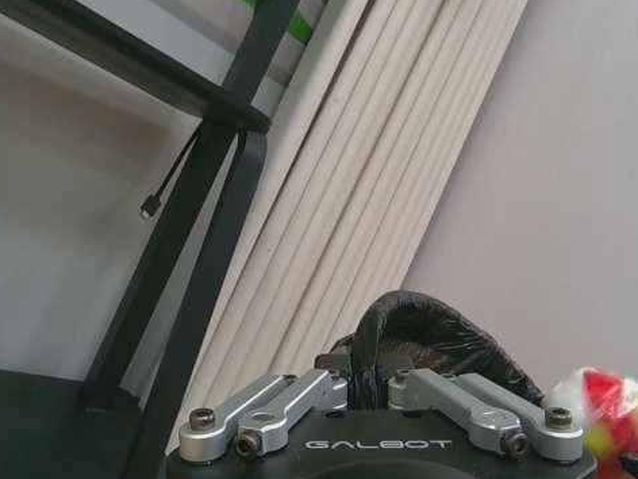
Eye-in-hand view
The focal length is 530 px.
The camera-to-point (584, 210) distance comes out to 86.5cm.
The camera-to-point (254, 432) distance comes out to 15.4cm.
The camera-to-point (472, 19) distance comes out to 97.6cm.
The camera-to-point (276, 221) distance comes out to 87.5cm.
